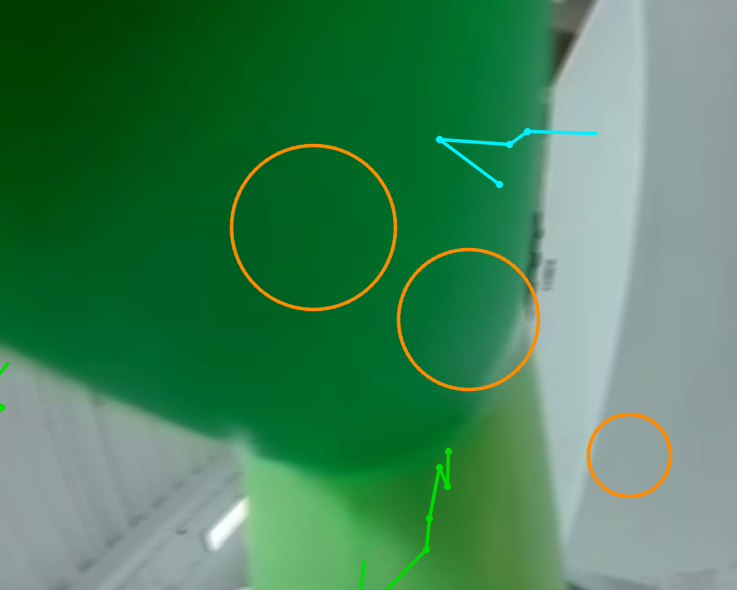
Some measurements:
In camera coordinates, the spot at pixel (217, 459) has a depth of 2.9 m.
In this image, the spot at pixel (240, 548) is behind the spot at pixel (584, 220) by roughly 2.2 m.
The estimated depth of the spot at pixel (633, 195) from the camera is 0.5 m.
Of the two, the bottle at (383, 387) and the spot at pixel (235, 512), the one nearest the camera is the bottle at (383, 387).
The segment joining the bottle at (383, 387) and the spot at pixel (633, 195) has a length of 0.6 m.
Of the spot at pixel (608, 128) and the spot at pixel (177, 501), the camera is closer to the spot at pixel (608, 128).
